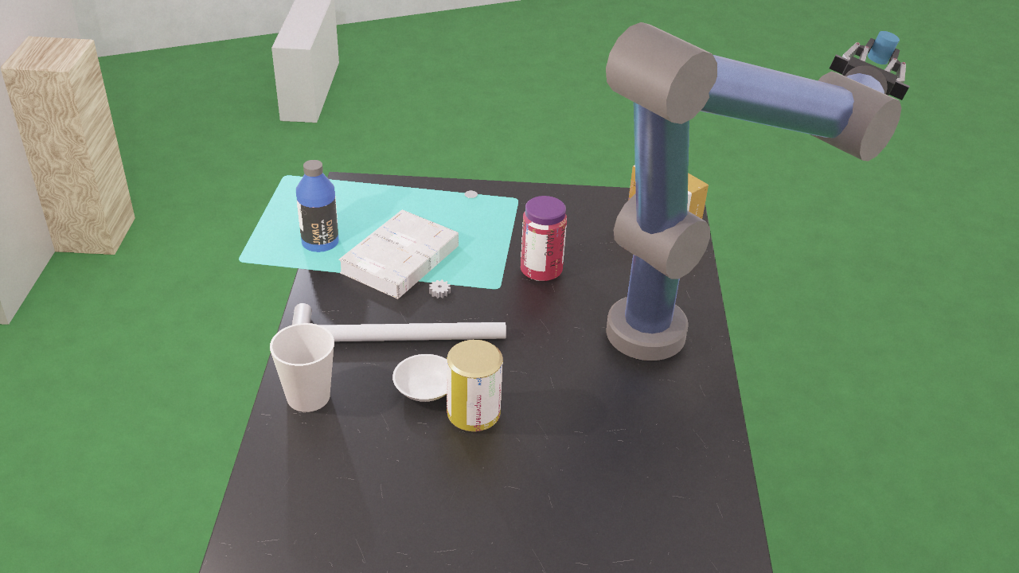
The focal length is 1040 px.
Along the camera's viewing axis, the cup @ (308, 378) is 1.40m out.
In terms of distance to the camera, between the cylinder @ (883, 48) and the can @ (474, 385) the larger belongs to the cylinder.
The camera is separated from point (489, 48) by 4.00m.
